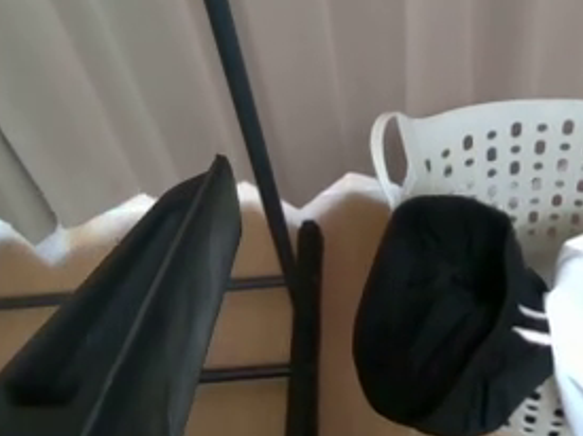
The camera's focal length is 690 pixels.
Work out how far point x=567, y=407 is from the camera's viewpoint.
Roughly 60.4 cm
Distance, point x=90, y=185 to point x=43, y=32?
Roughly 28.1 cm
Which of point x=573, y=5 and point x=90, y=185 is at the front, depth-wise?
Point x=573, y=5
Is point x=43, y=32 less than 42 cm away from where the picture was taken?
No
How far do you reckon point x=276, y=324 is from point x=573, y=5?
Roughly 66.3 cm
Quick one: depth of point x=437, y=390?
Roughly 59.6 cm
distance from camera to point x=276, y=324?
Roughly 110.3 cm
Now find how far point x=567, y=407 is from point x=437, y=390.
Roughly 13.0 cm
